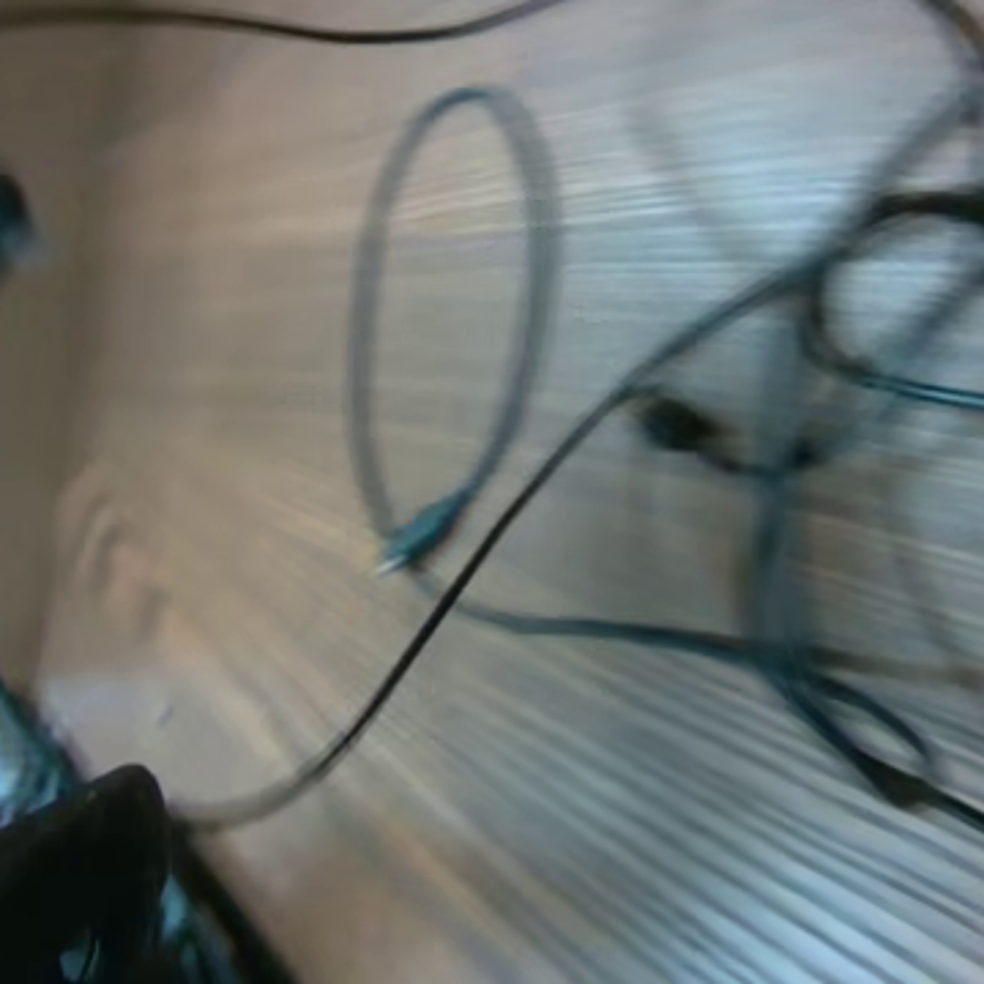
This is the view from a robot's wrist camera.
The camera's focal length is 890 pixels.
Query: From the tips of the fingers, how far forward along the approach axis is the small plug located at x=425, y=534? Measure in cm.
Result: About 24.7 centimetres.
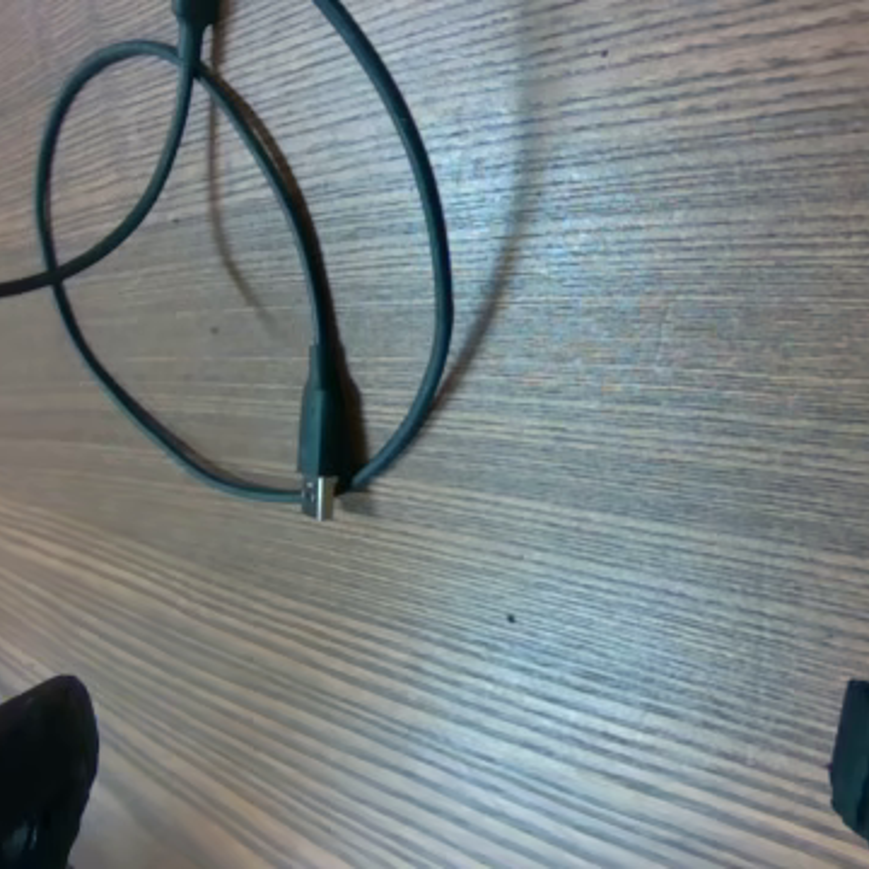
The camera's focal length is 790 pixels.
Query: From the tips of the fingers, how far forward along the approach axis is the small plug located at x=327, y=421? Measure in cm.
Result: About 12.7 centimetres.
